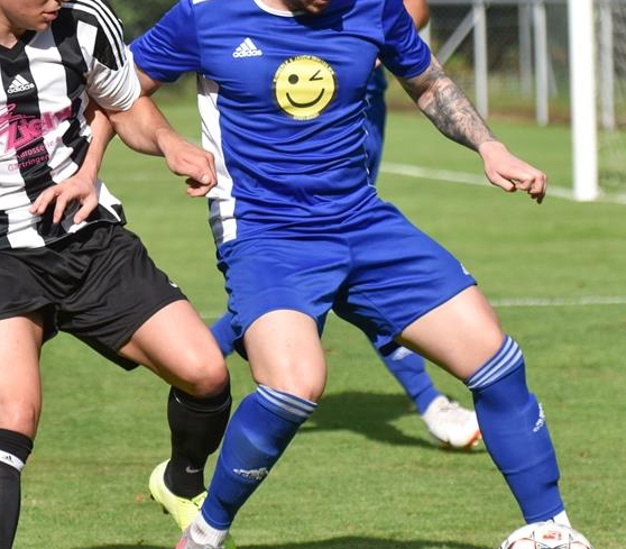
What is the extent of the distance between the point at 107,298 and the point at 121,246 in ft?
1.09

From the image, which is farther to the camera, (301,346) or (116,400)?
(116,400)

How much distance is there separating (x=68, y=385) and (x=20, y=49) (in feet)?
23.4

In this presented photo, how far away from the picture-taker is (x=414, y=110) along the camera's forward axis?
5572cm

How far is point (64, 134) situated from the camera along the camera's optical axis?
1027 cm

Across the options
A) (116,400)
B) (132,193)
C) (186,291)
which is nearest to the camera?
(116,400)

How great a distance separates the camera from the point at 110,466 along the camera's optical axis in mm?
13899

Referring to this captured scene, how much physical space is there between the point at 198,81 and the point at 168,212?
64.1 ft

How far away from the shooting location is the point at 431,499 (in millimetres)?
12733

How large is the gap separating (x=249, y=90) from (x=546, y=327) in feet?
28.9

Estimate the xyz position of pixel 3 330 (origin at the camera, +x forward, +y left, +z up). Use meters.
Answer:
(9.75, 0.85, -0.15)

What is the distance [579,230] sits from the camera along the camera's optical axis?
88.0 ft

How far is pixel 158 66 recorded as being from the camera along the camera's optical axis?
10977 mm

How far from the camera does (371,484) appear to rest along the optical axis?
13190 mm

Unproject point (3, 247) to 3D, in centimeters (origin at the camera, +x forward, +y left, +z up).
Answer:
(1003, 87, 8)

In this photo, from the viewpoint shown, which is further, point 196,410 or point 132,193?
point 132,193

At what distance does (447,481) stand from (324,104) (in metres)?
3.08

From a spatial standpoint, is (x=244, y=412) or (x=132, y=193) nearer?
(x=244, y=412)

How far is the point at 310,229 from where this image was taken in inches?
409

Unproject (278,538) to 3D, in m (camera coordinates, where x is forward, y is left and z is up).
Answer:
(11.79, 0.11, -0.88)

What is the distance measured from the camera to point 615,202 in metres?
30.1

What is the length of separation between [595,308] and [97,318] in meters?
10.4

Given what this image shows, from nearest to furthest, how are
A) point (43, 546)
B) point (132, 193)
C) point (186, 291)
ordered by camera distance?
point (43, 546) < point (186, 291) < point (132, 193)
